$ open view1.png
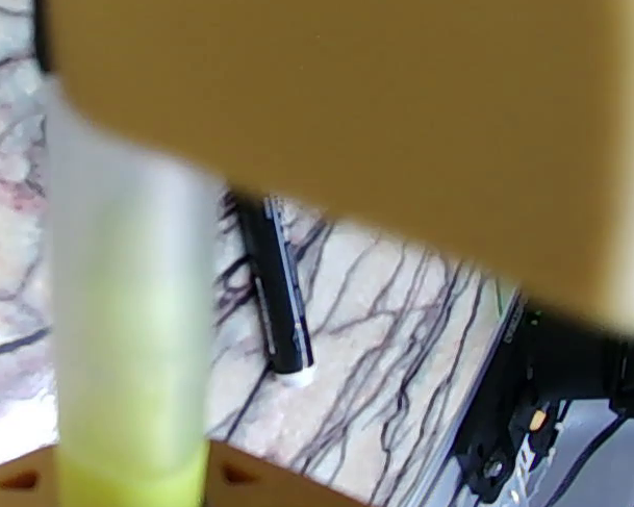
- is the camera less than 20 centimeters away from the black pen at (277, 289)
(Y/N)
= N
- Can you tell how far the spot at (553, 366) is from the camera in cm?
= 40.9
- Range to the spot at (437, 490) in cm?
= 35.9
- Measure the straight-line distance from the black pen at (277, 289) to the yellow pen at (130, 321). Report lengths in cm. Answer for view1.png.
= 19.5
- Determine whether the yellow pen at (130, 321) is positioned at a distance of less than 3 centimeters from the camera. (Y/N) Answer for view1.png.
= N
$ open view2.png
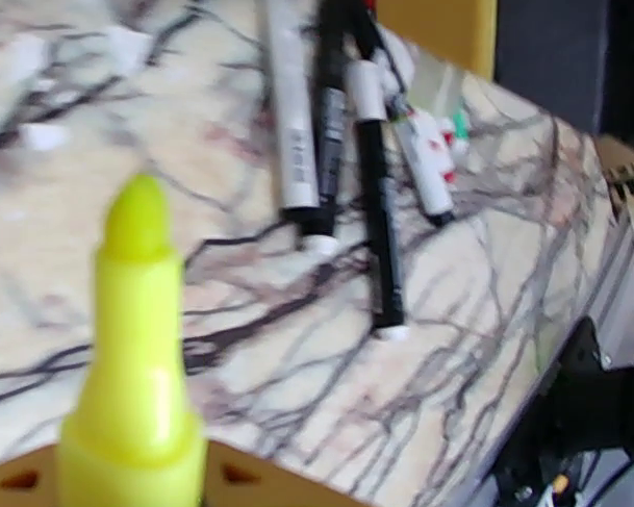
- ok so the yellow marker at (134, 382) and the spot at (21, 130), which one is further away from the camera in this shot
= spot at (21, 130)
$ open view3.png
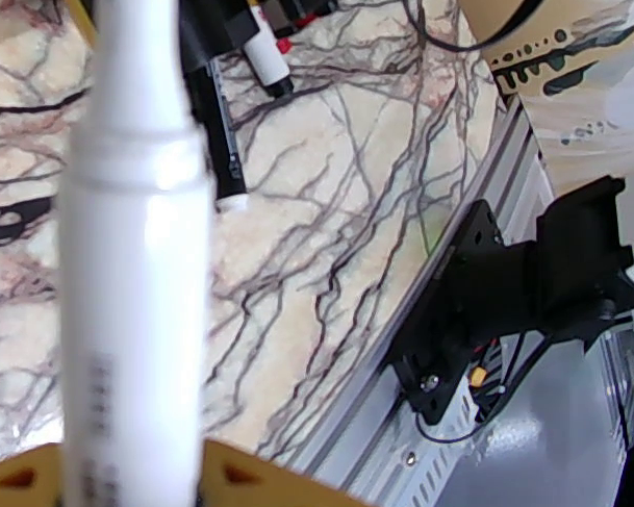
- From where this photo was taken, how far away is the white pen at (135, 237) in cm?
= 5.7
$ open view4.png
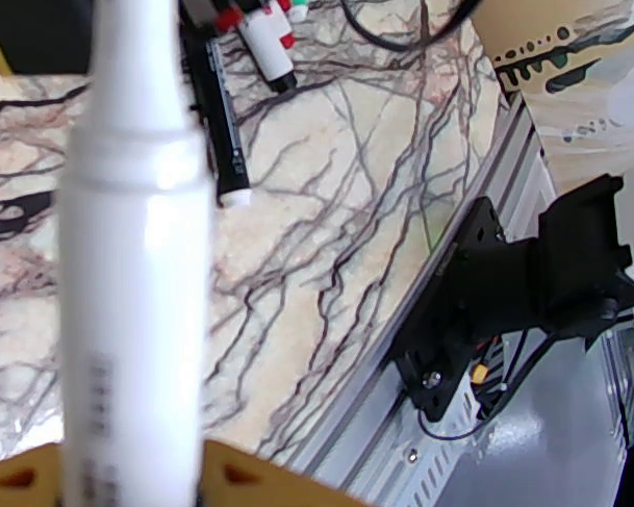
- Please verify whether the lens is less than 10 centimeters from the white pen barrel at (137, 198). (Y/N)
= Y
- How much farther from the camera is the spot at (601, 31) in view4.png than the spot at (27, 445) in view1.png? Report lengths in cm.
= 46.6
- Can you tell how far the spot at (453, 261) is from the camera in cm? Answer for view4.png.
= 48.3
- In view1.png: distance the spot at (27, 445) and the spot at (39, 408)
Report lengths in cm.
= 1.2
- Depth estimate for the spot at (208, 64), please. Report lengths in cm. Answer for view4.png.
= 31.6
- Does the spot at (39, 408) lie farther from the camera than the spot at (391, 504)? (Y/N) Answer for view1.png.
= N
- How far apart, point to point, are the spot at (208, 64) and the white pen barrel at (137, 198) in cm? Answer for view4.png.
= 27.6
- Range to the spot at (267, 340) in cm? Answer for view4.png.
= 33.4
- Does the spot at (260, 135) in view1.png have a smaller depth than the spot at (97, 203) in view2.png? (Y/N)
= Y
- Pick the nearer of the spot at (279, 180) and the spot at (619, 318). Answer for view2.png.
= spot at (279, 180)
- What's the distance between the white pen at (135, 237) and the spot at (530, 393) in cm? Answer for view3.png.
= 60.1
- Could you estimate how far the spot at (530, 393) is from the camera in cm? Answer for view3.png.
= 60.2
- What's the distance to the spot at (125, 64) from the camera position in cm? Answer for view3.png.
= 5.6
